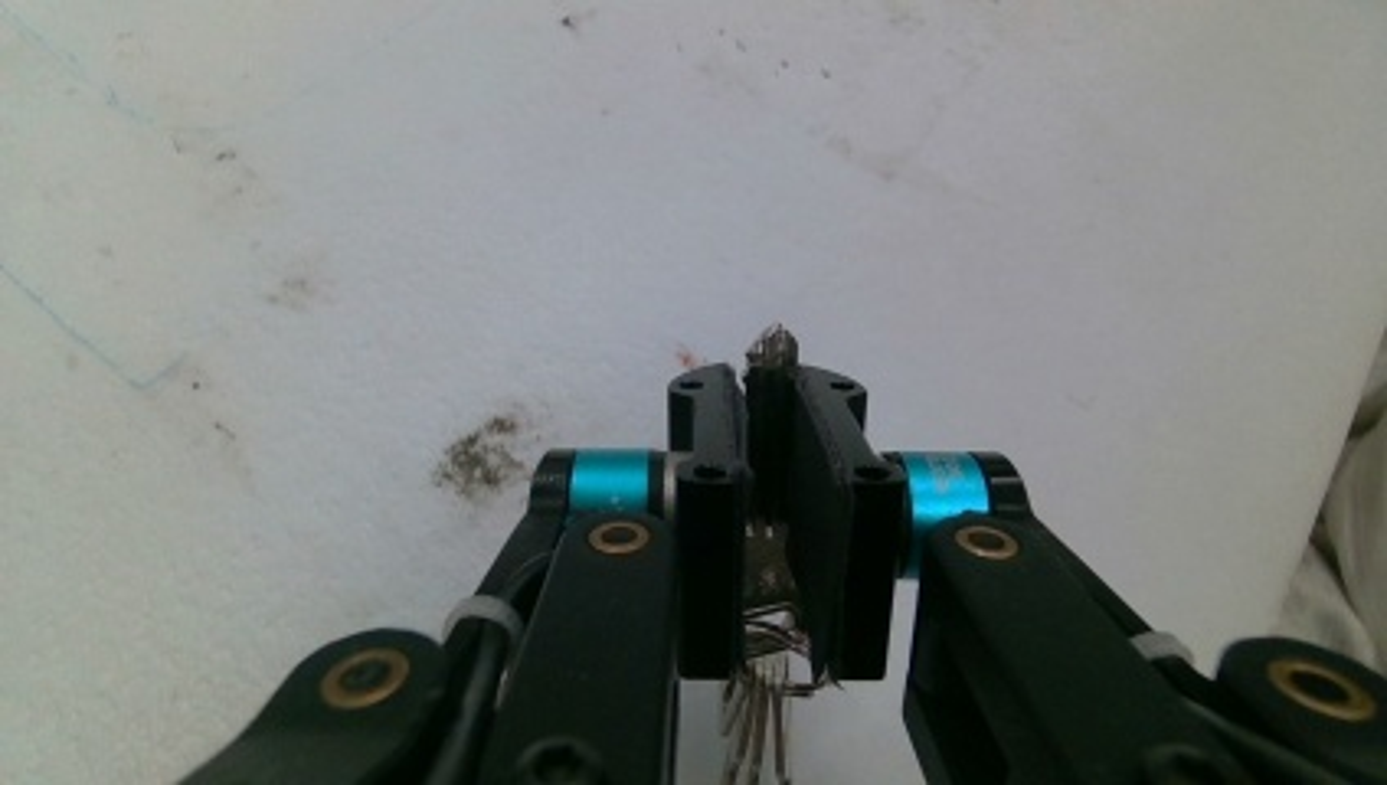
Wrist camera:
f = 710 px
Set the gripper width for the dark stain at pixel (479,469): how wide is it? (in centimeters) That'd be about 2.0 centimeters.
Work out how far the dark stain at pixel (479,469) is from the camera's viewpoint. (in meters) Looks like 0.169 meters.
